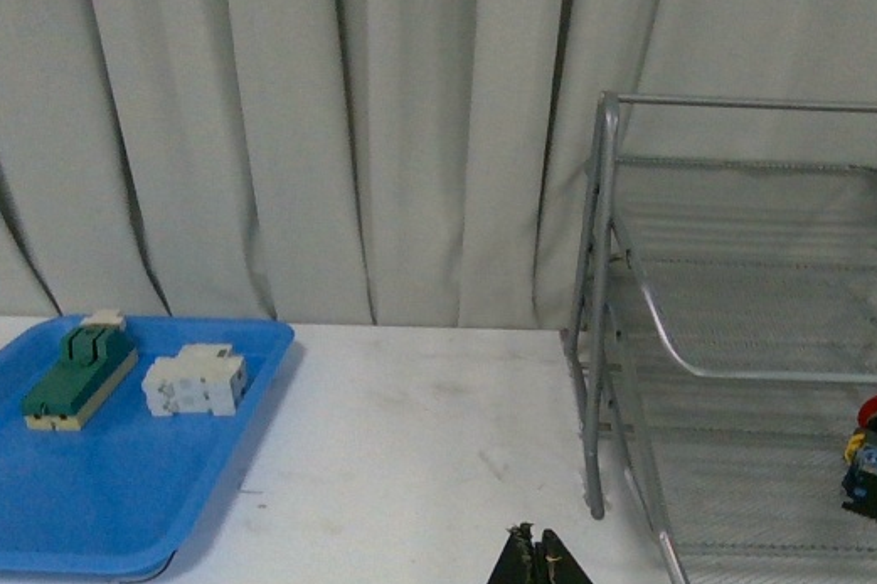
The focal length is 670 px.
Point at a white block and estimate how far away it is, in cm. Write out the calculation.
Location: (192, 381)
Opposite edges: (143, 380), (246, 380)
Apparent size = 246 - 143 = 103 px
Actual size ≈ 8.4 cm
Distance from the camera = focal length × actual size / apparent size = 670 × 8.4 / 103 = 54.6 cm
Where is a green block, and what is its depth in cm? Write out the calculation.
Location: (81, 372)
Opposite edges: (36, 430), (120, 325)
Apparent size = √((120 - 36)² + (430 - 325)²) = 134 px
Actual size ≈ 12.3 cm
Distance from the camera = focal length × actual size / apparent size = 670 × 12.3 / 134 = 61.5 cm
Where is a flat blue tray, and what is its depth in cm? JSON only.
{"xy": [95, 478], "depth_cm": 50.9}
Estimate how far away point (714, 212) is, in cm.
62.9
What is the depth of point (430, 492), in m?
0.502
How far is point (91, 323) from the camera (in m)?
0.640
